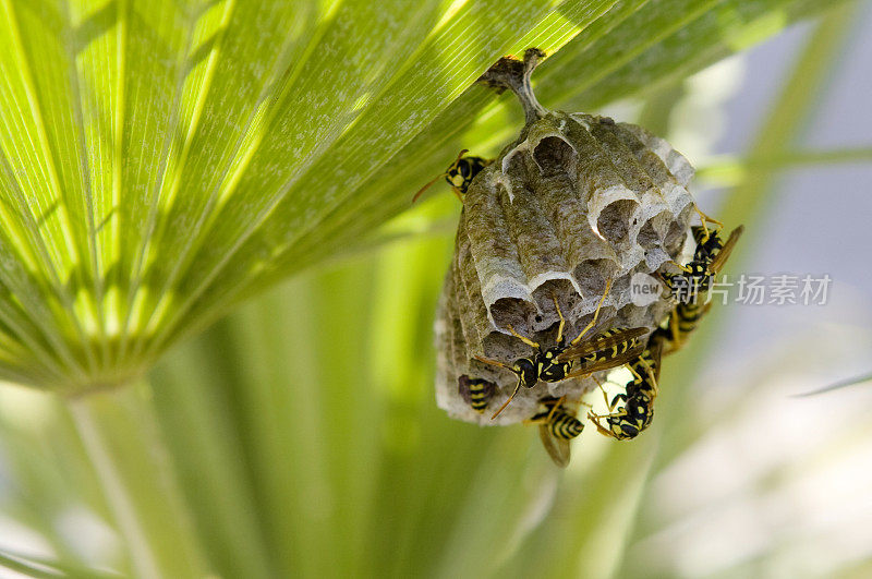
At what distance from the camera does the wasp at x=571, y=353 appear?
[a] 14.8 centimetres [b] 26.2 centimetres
a
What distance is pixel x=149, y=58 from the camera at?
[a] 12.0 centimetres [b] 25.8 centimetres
a
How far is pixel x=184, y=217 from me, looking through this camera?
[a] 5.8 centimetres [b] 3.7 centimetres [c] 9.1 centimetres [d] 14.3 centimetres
d
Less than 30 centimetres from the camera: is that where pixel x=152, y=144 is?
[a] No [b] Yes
b
